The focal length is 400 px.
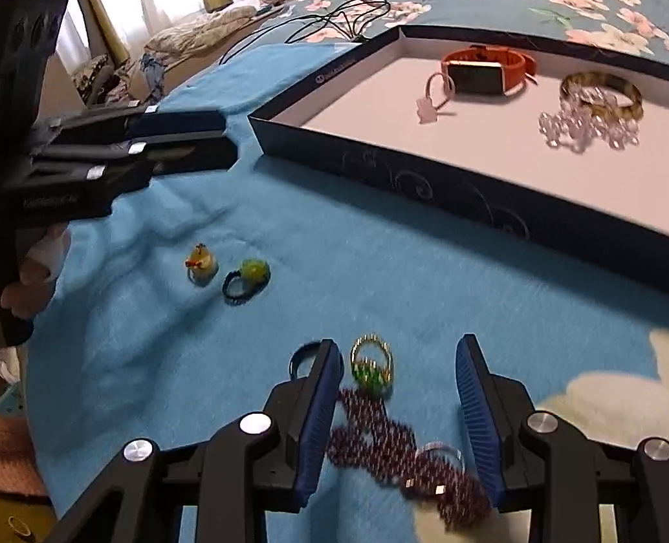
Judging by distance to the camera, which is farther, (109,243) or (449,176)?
(109,243)

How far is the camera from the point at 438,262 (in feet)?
0.556

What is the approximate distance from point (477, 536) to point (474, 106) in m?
0.248

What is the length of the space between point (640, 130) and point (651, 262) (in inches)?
4.97

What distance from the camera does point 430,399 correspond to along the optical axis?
0.132m

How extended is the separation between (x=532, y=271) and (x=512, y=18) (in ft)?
1.632

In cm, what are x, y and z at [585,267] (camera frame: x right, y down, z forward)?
(10.4, -0.1, 14.2)

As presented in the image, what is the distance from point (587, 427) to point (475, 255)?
0.088 m

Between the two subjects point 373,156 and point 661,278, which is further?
point 373,156

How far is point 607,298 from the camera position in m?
0.130

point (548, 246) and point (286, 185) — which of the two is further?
point (286, 185)

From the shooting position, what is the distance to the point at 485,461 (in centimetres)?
7.6

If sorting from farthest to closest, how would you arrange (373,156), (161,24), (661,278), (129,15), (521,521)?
(161,24), (129,15), (373,156), (661,278), (521,521)

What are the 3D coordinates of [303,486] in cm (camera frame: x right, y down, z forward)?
(-0.7, 3.8, 6.4)

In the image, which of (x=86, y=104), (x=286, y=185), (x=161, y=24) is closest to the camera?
(x=286, y=185)

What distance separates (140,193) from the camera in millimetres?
304

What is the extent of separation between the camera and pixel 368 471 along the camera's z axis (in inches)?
4.80

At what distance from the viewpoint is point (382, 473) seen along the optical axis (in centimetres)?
12.0

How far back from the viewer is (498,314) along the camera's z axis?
0.472 ft

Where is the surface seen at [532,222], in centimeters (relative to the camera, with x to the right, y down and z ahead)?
(8.2, -2.0, 15.0)

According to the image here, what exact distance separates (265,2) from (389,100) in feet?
8.220

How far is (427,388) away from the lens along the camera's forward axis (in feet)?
0.443

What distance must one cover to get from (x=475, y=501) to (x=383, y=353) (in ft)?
0.217
